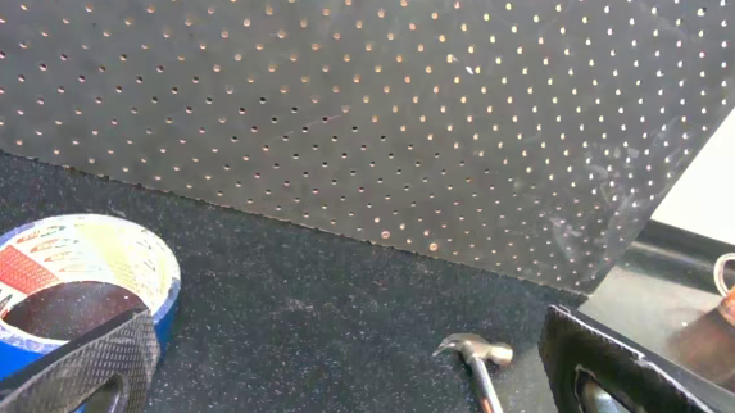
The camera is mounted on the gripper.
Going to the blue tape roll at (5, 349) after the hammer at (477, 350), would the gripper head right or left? left
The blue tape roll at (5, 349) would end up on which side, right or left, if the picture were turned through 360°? left
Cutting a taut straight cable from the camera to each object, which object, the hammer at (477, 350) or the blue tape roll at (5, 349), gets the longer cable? the hammer
